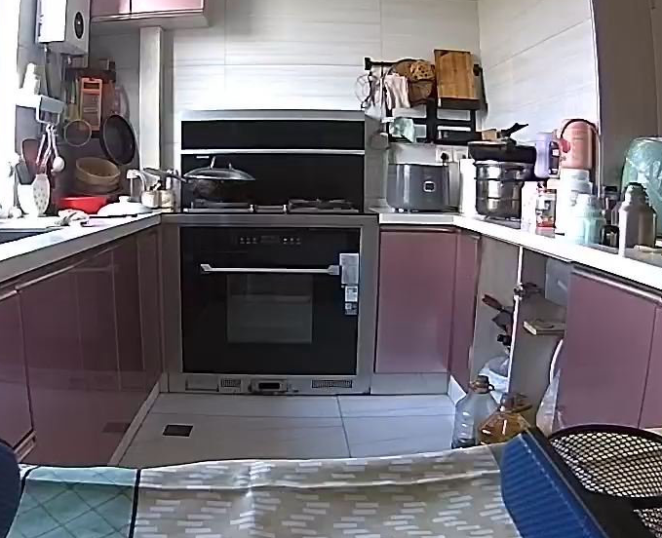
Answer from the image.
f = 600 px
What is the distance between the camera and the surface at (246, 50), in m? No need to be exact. Estimated at 2.9m.
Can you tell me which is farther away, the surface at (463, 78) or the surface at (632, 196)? The more distant is the surface at (463, 78).
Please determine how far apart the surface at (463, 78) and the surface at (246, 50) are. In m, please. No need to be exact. Somewhere around 1.1m.
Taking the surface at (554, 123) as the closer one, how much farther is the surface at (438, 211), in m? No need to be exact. My estimate is 0.5m.
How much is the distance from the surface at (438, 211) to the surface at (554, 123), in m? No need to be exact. Roughly 0.7m.
